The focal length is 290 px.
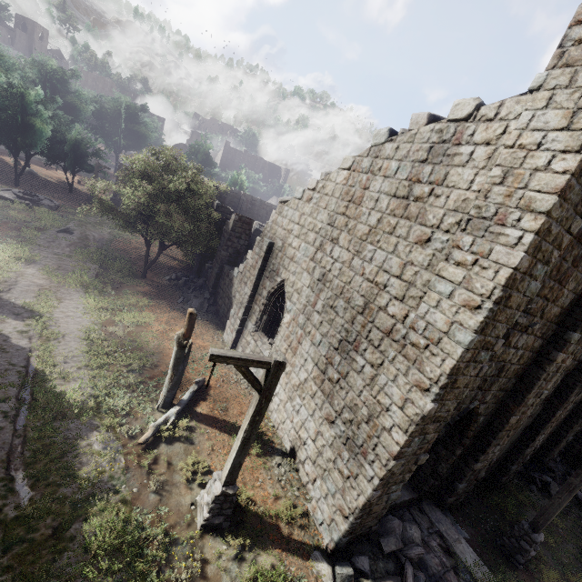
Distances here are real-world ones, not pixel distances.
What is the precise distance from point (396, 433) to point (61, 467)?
8.04 m

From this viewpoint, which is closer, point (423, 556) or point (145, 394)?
point (423, 556)

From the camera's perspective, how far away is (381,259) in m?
8.11

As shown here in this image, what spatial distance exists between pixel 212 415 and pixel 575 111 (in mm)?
11892

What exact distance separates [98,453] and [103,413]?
1.46 meters

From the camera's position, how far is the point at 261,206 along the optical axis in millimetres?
33469

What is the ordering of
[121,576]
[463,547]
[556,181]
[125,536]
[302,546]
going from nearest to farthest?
[556,181] < [121,576] < [125,536] < [302,546] < [463,547]

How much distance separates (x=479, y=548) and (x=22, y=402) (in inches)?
579

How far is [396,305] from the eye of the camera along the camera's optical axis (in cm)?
748

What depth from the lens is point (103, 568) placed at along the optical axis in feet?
18.7

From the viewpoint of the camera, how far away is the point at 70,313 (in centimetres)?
1286

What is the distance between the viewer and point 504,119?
19.4 ft

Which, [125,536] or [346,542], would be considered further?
[346,542]

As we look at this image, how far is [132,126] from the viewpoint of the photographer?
166 feet

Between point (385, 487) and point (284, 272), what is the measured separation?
8177 mm

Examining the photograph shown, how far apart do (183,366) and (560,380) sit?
13761 mm

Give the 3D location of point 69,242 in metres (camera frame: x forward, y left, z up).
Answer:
(20.27, 15.42, 3.39)

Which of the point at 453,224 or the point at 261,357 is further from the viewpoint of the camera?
the point at 453,224

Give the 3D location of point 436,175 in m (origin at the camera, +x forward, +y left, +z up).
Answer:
(7.02, -3.52, 2.77)

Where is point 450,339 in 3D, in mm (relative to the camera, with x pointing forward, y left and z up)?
(5895, -3233, -985)

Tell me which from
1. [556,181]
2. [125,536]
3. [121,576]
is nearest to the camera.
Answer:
[556,181]

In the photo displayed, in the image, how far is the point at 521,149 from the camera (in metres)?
5.32

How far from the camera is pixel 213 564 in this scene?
6387 millimetres
